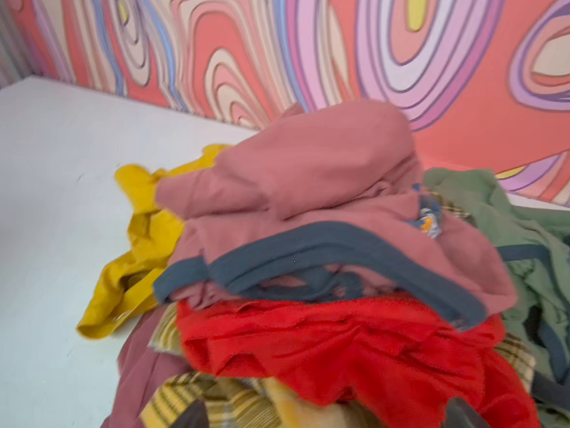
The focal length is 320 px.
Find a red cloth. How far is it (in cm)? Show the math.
Location: (373, 350)
Edges: (181, 335), (537, 418)
Span in pixels = sqrt((537 - 181)^2 + (418 - 335)^2) = 366 px
Physical span ≈ 23.7 cm
Distance = focal length * physical span / span in pixels = 320 * 23.7 / 366 = 20.7 cm
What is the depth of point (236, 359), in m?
0.202
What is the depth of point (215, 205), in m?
0.203
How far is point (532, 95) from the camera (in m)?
0.449
